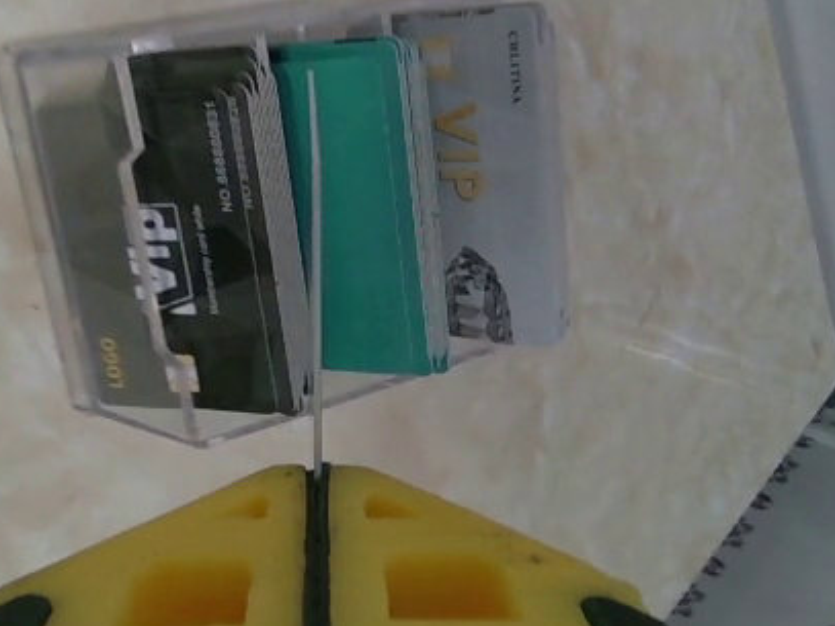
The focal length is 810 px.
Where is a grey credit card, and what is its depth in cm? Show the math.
Position in the image: (489, 56)
Endpoints: (471, 10), (501, 341)
Size in pixels = sqrt((501 - 471)**2 + (341 - 10)**2) = 332 px
Real size ~ 9.2 cm
Distance from the camera = focal length * real size / size in pixels = 810 * 9.2 / 332 = 22.4 cm
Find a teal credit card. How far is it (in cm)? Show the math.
Position in the image: (380, 267)
Endpoints: (342, 41), (392, 372)
Size in pixels = sqrt((392 - 342)**2 + (372 - 41)**2) = 335 px
Real size ~ 8.8 cm
Distance from the camera = focal length * real size / size in pixels = 810 * 8.8 / 335 = 21.3 cm
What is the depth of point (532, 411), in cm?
34.7
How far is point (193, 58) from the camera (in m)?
0.189
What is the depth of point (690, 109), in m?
0.373
